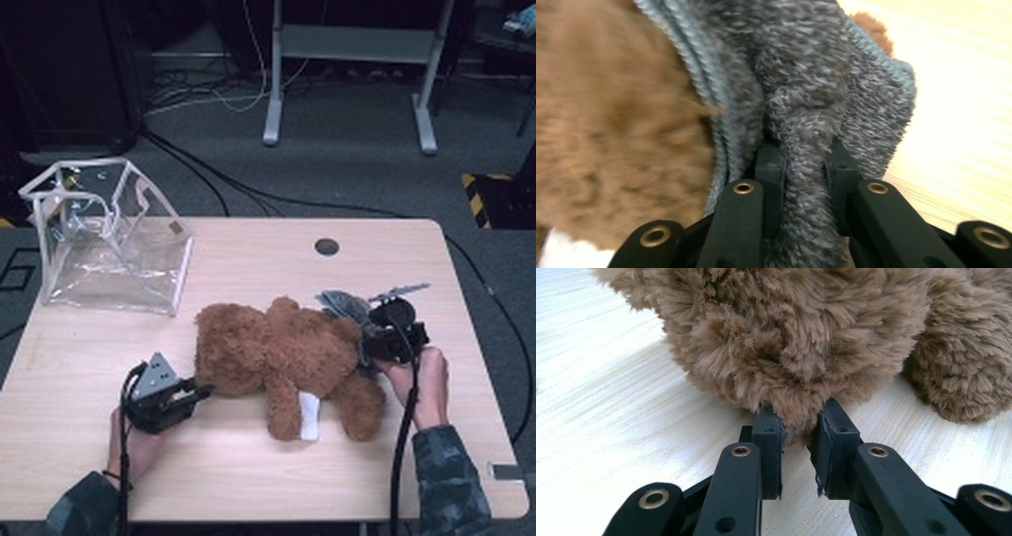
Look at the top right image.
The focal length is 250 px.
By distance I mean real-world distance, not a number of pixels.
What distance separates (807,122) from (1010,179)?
0.166m

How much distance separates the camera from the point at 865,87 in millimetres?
128

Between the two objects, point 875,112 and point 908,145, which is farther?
point 908,145

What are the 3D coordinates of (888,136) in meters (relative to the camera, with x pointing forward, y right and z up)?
(0.125, 0.058, -0.001)

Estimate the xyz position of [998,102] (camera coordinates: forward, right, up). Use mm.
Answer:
(179, 165, 23)

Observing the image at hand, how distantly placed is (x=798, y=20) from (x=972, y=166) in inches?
6.41

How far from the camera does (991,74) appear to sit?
0.187 metres

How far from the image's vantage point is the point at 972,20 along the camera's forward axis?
202 mm

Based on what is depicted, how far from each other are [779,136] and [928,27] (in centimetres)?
19.0

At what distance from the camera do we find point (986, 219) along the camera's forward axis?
157 mm

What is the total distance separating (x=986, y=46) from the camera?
0.637ft

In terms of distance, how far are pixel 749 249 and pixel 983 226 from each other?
57 mm

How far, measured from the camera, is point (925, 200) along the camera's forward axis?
162mm

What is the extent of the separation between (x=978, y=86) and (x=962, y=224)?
6.82 inches

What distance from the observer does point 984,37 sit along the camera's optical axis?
0.645 feet

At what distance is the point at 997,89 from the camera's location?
18.2 centimetres

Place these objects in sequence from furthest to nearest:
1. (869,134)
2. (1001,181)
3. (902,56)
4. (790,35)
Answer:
(902,56) → (1001,181) → (869,134) → (790,35)

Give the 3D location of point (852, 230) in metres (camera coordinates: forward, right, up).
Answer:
(0.076, 0.024, -0.030)

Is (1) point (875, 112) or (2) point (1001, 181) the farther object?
(2) point (1001, 181)

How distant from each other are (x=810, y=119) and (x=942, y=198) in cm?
13.1

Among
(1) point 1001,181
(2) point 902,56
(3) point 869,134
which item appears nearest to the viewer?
(3) point 869,134

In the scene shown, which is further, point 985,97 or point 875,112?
point 985,97

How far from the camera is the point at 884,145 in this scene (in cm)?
12.4
